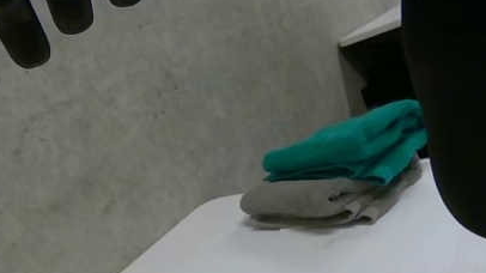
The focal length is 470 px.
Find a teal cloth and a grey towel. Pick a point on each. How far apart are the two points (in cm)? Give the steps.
Teal cloth: pixel (369, 147), depth ≈ 58.4 cm
Grey towel: pixel (334, 201), depth ≈ 59.3 cm
Difference in the image plane ≈ 7.9 cm
Depth difference = 59.3 - 58.4 = 0.9 cm
Total distance = √(difference in the image plane² + depth difference²) = √(7.9² + 0.9²) = 8.0 cm
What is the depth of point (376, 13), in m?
2.119
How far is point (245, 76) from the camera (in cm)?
122.3
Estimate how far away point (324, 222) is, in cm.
64.2
